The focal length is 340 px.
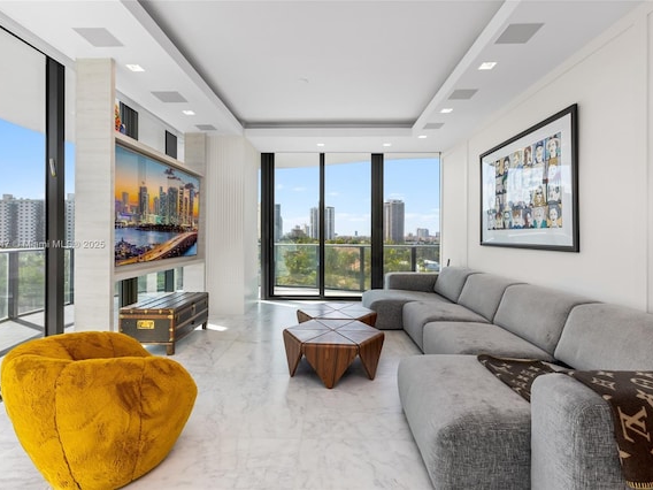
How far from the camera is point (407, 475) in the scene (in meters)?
1.71

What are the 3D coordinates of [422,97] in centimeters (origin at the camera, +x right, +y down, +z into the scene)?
(118, -182, 418)

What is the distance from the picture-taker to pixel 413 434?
1.91 m

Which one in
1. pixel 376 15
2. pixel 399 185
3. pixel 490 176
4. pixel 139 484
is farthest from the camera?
pixel 399 185

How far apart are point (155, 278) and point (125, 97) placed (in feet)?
8.37

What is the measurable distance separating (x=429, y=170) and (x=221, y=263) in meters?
4.08

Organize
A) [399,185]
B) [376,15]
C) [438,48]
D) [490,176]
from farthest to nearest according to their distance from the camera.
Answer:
[399,185], [490,176], [438,48], [376,15]

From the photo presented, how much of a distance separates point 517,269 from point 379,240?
9.52 ft

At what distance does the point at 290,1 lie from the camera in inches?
96.8

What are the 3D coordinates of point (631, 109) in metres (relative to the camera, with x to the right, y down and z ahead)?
(2.04, -0.90, 2.27)

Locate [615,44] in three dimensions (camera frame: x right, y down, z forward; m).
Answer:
(2.03, -1.41, 2.39)

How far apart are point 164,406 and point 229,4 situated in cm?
271

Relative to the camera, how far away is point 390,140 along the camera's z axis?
528 cm

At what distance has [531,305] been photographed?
9.10 feet

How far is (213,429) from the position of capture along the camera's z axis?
82.9 inches

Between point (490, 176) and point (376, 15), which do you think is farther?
point (490, 176)

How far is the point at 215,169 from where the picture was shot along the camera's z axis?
17.1 feet

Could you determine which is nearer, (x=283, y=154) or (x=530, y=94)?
(x=530, y=94)

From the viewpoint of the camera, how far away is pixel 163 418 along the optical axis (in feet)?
5.66

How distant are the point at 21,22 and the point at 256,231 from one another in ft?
12.7

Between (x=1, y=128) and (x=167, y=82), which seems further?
(x=167, y=82)

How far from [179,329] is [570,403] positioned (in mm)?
3397

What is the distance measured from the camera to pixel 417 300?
4.33m
